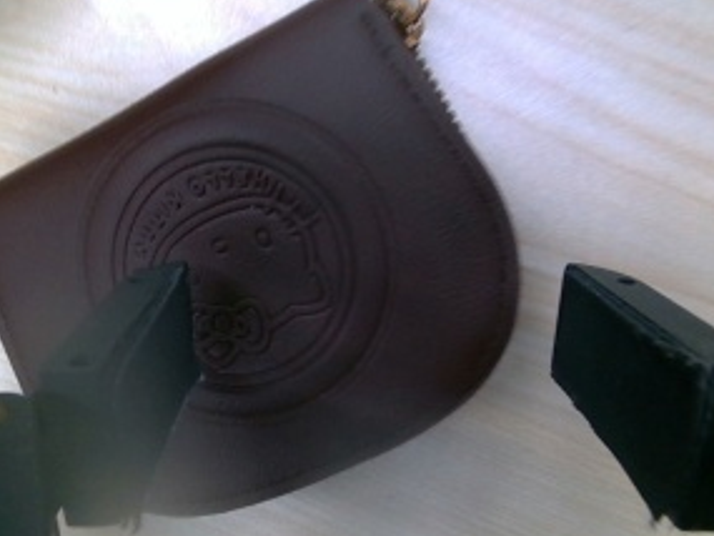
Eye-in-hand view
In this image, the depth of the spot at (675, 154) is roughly 0.12 m.
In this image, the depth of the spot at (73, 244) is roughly 0.10 m.
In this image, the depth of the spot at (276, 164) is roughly 0.10 m.
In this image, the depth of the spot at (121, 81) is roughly 0.12 m.
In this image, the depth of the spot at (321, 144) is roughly 0.10 m.
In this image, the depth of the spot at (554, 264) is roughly 0.13 m.
